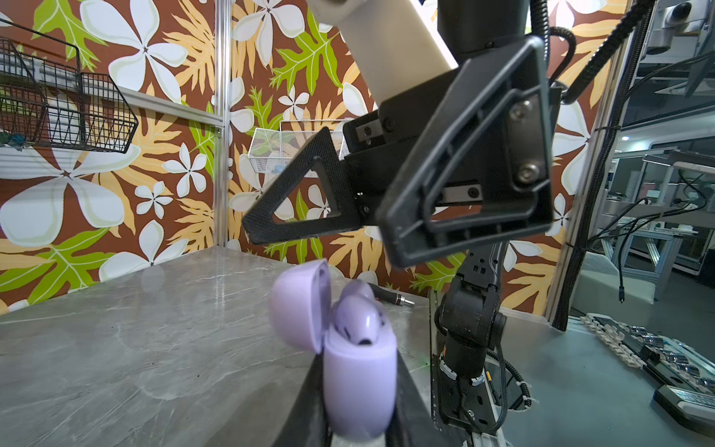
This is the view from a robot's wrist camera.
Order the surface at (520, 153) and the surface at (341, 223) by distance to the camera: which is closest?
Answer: surface at (520, 153)
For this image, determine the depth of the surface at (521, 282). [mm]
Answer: 645
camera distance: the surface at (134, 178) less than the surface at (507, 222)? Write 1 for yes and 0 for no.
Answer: 0
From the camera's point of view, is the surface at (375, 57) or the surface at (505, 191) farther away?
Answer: surface at (375, 57)
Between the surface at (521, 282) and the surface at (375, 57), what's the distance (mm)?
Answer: 701
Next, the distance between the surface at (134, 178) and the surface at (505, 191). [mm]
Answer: 803
